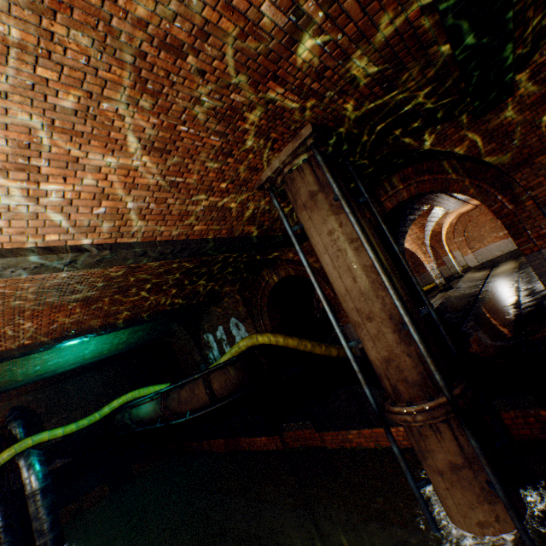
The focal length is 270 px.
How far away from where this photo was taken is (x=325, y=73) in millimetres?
3205

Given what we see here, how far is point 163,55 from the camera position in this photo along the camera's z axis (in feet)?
7.83

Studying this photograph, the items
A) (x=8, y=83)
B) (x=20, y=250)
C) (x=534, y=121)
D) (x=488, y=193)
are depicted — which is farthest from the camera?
(x=488, y=193)

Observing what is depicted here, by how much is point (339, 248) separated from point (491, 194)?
4624mm

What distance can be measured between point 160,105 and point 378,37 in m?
2.40

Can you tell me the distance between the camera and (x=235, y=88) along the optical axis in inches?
117

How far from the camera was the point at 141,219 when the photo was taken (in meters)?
4.12

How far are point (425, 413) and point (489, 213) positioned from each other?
24.9 metres

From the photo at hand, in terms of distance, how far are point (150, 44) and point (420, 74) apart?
3423 mm

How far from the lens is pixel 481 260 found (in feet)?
74.6

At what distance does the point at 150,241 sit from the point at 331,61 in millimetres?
3617

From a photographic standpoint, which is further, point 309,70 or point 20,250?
point 20,250

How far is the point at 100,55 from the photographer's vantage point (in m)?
2.20

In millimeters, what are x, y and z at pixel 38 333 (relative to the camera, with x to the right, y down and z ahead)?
(-5760, 1500, 6715)

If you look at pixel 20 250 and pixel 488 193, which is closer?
pixel 20 250

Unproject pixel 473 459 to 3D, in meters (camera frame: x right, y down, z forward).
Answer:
(2.60, 2.42, 3.54)

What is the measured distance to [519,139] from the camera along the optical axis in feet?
17.8

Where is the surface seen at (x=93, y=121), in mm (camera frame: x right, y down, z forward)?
(-1755, -1480, 2668)

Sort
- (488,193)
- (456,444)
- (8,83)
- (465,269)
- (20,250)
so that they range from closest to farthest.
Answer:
1. (8,83)
2. (20,250)
3. (456,444)
4. (488,193)
5. (465,269)

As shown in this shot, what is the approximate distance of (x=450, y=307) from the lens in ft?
39.5

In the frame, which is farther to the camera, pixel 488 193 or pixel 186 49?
pixel 488 193

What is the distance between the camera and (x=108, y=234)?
3994 mm

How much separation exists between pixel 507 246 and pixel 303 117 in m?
25.3
